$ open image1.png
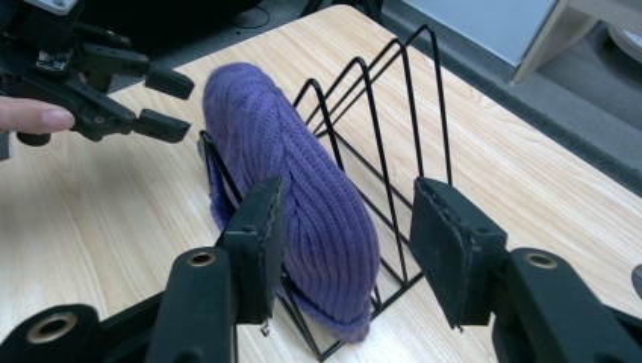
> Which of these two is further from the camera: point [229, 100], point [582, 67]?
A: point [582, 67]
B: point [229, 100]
A
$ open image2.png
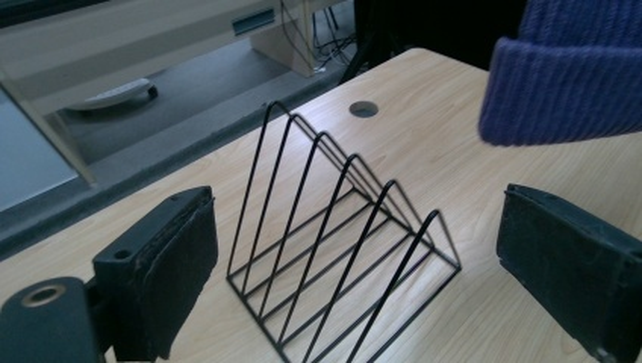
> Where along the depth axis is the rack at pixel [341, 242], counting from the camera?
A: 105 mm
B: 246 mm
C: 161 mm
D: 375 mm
D
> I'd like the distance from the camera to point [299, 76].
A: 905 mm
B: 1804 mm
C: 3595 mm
B
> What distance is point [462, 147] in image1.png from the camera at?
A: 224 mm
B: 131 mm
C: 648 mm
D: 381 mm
D
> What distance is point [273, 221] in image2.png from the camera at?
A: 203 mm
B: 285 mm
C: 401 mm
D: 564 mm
C
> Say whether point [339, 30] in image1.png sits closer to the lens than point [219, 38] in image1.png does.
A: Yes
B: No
A
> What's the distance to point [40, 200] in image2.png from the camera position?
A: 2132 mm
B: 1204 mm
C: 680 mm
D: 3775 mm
B
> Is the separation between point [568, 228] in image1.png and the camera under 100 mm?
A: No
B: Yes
A
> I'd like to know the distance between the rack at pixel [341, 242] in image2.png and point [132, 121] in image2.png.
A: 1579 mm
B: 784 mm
A
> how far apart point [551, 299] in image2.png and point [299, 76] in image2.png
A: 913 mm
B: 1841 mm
B
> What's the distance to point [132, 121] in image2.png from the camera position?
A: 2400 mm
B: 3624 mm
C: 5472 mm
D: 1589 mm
D
